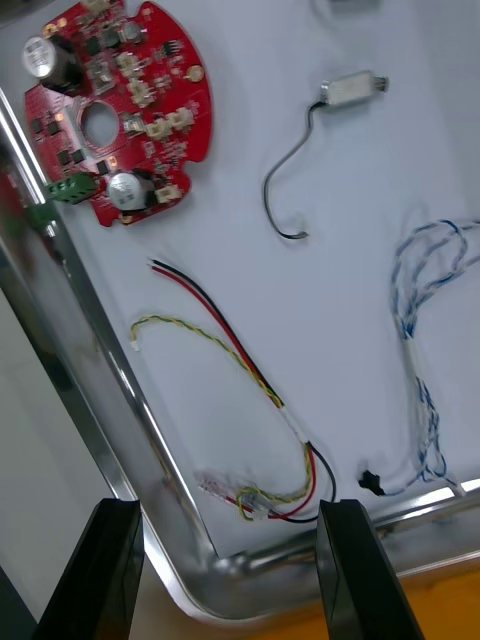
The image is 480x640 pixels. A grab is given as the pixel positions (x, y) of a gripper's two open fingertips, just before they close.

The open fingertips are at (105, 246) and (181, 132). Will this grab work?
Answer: Yes

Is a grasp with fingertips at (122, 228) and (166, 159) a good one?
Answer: Yes

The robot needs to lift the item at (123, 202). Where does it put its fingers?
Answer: [[128, 232], [163, 156]]

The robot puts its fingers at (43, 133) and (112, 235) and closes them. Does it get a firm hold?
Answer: Yes

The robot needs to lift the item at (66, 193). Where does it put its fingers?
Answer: [[40, 142], [105, 235]]

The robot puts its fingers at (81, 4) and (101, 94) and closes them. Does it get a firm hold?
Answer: No

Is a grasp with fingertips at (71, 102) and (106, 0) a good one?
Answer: No

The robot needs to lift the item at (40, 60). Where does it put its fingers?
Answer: [[45, 112], [70, 10]]

